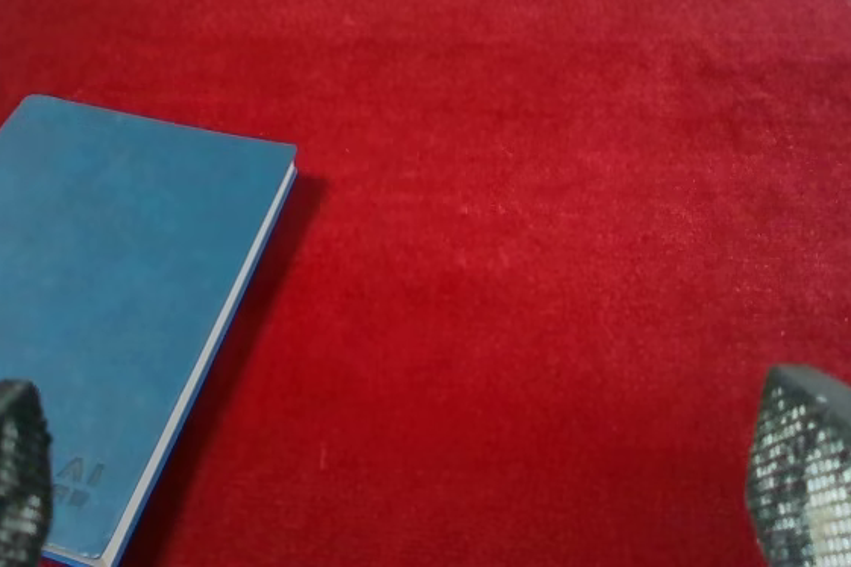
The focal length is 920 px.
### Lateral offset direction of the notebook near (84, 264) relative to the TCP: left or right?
Left

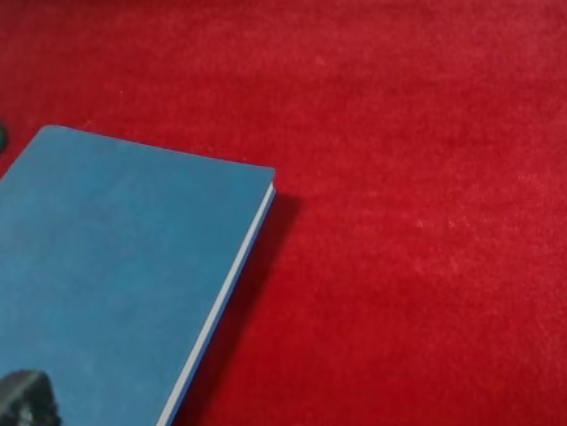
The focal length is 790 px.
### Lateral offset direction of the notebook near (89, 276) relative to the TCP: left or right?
Left

